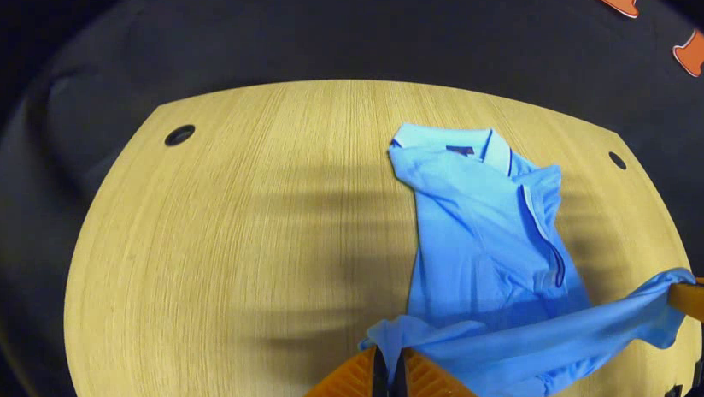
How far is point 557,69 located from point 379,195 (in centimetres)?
47.2

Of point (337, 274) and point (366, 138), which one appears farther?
point (366, 138)

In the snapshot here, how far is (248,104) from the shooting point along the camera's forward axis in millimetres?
439

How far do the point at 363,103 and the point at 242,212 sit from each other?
11.05 inches

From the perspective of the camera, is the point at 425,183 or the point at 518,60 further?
the point at 518,60

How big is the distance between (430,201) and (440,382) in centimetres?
22.8

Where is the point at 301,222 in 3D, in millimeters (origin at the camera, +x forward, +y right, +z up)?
(281, -53, -26)

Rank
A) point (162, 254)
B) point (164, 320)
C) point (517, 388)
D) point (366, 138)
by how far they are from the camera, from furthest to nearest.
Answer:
point (366, 138), point (162, 254), point (164, 320), point (517, 388)

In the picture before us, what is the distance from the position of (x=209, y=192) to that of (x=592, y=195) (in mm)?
562

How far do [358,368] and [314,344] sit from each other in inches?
4.46

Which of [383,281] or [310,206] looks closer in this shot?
[383,281]

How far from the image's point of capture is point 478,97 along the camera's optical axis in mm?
477

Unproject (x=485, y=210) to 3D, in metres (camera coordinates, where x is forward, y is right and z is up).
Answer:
(0.275, 0.146, -0.011)

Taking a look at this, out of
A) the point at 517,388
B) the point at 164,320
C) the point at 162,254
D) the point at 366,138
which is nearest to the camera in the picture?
the point at 517,388

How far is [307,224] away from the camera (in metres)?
0.278

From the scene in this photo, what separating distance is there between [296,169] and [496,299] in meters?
0.276

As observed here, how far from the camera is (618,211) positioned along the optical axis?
30.1cm

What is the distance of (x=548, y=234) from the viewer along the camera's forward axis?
0.257 m

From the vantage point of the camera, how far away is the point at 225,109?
43.3 cm

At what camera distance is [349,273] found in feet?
0.798

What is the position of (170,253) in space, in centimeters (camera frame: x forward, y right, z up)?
(25.2, -20.6, -5.7)

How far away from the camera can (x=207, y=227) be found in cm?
27.6

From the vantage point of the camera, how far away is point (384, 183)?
315 millimetres
